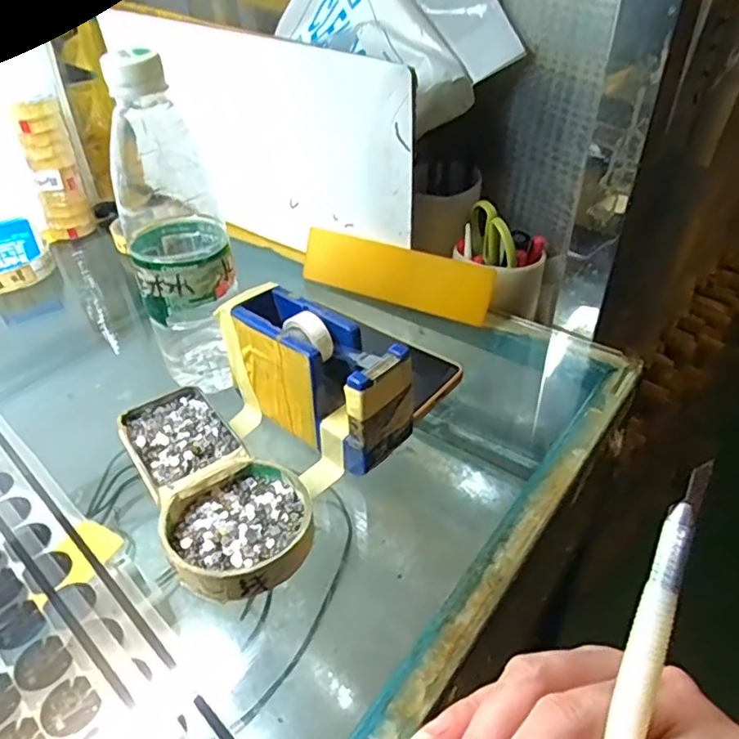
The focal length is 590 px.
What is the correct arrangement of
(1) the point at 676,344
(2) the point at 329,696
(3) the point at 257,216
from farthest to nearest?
(1) the point at 676,344, (3) the point at 257,216, (2) the point at 329,696

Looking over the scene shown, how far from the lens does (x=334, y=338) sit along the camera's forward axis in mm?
376

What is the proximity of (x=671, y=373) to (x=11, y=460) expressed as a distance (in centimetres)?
84.6

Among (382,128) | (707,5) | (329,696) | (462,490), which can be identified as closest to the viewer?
(707,5)

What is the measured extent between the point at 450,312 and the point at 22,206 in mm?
504

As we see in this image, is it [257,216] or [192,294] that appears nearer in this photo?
[192,294]

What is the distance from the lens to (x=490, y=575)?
0.33 metres

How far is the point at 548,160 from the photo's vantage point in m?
0.53

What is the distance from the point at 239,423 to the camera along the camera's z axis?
0.43m

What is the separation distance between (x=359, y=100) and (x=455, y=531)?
1.266ft

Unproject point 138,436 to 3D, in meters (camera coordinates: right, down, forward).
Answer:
(-0.154, 0.045, 0.395)

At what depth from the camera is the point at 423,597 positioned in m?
0.50

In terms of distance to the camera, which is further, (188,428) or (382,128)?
(382,128)

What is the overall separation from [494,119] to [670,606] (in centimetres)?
49.5

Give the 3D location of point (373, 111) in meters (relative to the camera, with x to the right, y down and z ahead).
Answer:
(0.003, -0.210, 0.483)

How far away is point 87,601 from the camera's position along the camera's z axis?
315mm

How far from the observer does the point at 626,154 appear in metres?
0.40

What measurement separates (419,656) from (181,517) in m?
0.16

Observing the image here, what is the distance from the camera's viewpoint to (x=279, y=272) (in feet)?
2.06

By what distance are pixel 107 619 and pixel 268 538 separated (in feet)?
0.29

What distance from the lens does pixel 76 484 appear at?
59.9cm

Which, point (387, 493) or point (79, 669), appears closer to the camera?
point (79, 669)

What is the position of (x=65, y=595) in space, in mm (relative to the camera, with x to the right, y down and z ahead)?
(-163, 121, 318)
